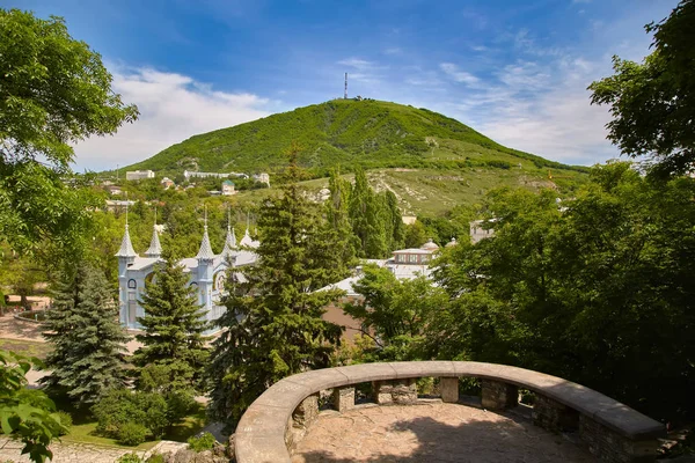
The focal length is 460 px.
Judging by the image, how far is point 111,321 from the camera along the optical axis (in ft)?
63.9

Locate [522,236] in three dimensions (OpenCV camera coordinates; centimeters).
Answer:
(448, 13, 1181)

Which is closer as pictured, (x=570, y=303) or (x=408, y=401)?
(x=408, y=401)

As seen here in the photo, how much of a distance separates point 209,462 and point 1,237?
189 inches

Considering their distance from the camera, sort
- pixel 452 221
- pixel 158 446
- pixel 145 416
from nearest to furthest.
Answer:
pixel 158 446 → pixel 145 416 → pixel 452 221

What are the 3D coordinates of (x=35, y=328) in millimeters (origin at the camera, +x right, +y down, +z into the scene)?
(-22629, 7011, 33562)

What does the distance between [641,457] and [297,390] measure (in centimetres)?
367

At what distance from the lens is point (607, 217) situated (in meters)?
9.52

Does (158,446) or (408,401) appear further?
(158,446)

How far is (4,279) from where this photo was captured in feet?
113

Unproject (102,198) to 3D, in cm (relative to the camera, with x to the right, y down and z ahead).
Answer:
(-473, -64, 895)

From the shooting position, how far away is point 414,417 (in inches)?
241

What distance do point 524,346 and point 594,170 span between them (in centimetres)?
788

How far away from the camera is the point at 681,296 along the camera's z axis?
698 centimetres

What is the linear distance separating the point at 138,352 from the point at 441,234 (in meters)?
55.3

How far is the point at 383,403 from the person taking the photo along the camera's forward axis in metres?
6.55

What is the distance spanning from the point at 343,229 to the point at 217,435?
939 centimetres

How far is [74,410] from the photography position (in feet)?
64.5

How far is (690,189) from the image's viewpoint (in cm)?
832

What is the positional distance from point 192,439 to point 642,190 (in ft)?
31.9

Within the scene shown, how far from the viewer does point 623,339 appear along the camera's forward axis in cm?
777

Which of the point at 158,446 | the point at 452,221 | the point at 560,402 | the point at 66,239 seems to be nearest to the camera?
the point at 560,402
